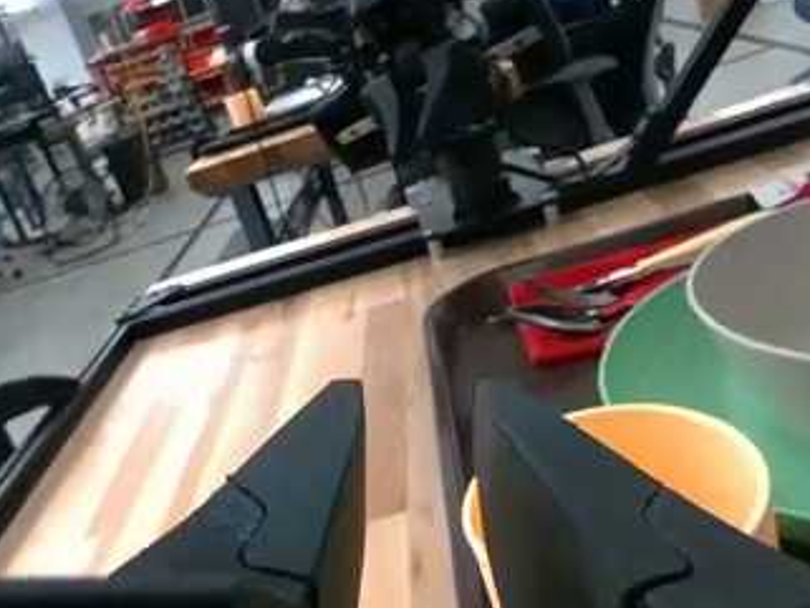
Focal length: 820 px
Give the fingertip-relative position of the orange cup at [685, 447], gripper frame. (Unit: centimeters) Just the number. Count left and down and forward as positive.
-9, 8, 13
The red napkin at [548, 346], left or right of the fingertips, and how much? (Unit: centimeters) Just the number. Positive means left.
-11
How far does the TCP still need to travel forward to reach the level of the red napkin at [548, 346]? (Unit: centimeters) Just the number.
37
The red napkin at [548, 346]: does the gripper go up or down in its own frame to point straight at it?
down
